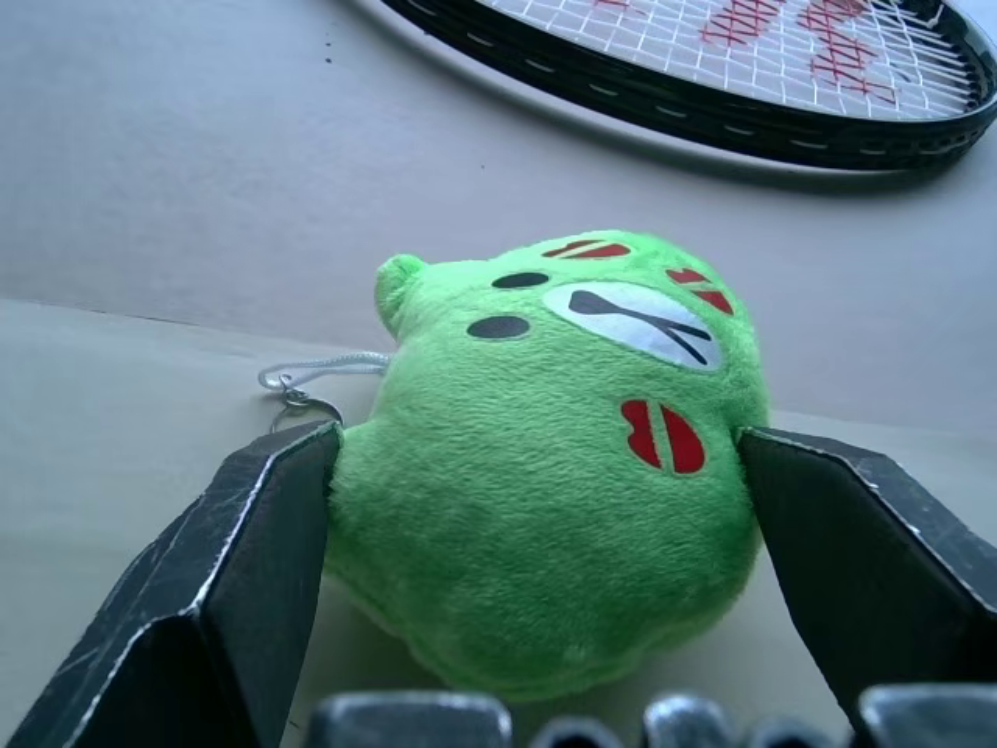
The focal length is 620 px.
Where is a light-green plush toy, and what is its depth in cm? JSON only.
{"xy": [555, 451], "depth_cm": 8.5}
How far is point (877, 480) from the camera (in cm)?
7.2
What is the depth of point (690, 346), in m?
0.11
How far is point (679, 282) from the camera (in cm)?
11.7
